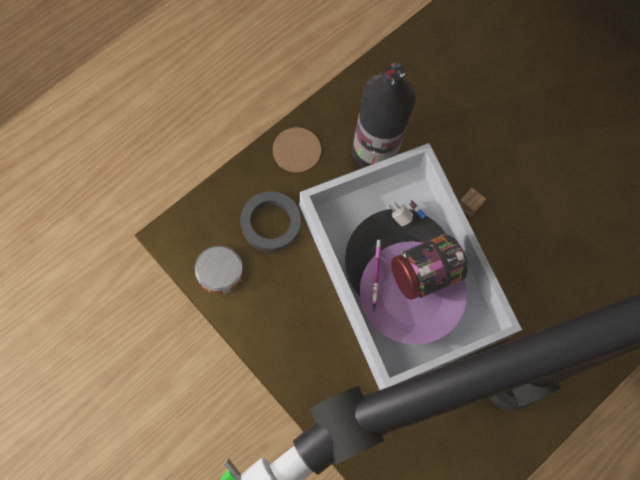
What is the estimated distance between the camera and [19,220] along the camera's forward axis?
209.4 centimetres

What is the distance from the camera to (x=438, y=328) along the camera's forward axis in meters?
1.362

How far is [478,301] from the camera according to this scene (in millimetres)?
1420

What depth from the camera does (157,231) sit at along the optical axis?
4.725ft

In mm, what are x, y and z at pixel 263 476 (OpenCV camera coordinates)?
(-73, 306, 994)

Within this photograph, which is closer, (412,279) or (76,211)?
(412,279)

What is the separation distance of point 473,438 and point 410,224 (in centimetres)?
40.3

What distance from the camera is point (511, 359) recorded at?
3.096ft

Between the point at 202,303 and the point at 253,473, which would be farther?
the point at 202,303

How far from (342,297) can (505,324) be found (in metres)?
0.294

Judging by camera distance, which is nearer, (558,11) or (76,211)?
(558,11)

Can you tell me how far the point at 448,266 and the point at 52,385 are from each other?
116.6 centimetres

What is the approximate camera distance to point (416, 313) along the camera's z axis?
4.542ft

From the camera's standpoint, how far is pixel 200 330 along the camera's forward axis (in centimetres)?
202.4

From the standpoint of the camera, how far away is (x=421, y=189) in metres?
1.481

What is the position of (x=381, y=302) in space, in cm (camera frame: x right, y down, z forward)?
(11.1, 11.3, 139.0)

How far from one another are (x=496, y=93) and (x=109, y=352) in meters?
1.168

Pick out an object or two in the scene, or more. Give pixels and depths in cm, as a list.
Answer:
- block (471, 202): 144.4 cm
- can (219, 269): 138.7 cm
